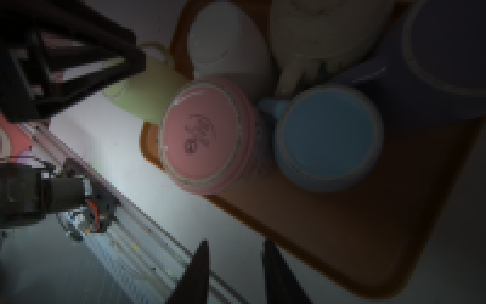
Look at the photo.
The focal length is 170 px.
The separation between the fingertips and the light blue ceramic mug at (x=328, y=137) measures 8.6 cm.
